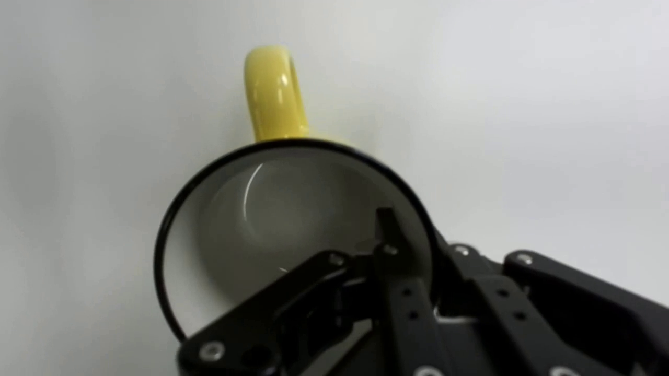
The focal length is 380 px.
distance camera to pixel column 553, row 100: 23.2 centimetres.
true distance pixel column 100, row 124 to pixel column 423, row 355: 18.2 centimetres.
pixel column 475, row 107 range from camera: 22.3 centimetres.
